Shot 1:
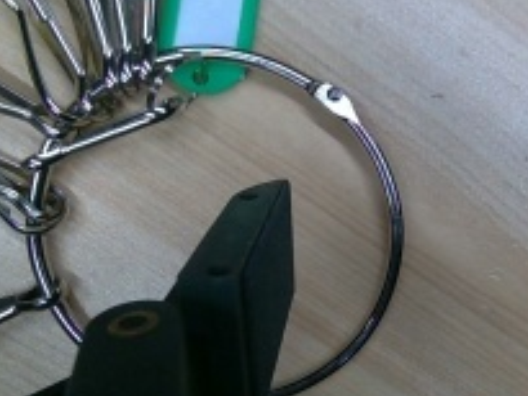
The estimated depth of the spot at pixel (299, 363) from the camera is 0.140 m.
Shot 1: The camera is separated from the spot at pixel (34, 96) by 0.143 m.
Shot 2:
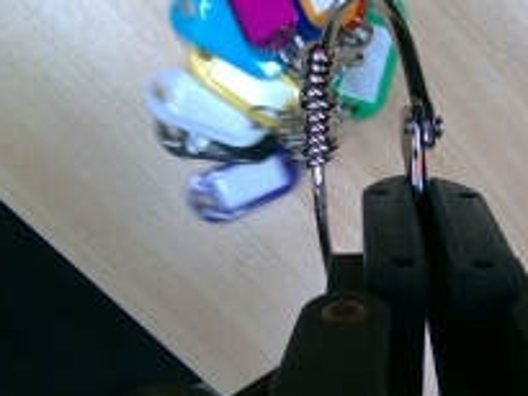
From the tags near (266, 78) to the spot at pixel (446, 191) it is 0.114 m.
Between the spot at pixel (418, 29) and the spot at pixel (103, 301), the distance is 0.179 m.
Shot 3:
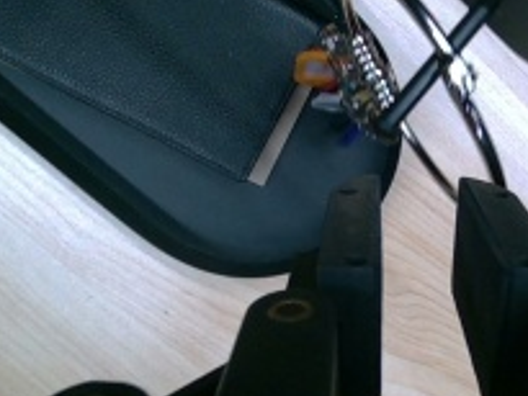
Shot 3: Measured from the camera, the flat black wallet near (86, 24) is 0.286 m away.
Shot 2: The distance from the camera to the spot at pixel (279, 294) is 0.245 m.
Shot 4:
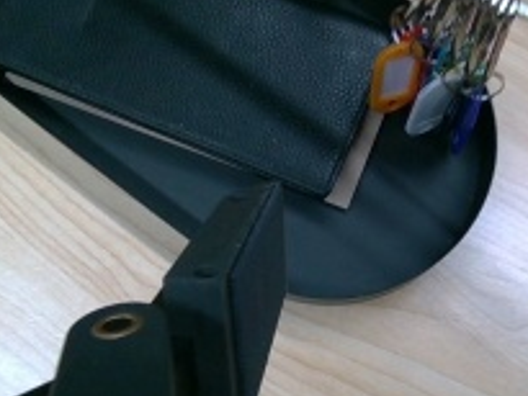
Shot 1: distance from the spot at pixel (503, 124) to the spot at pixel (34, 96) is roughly 0.114 m
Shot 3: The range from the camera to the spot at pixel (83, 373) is 0.328 m.
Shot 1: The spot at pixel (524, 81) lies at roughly 0.137 m from the camera.
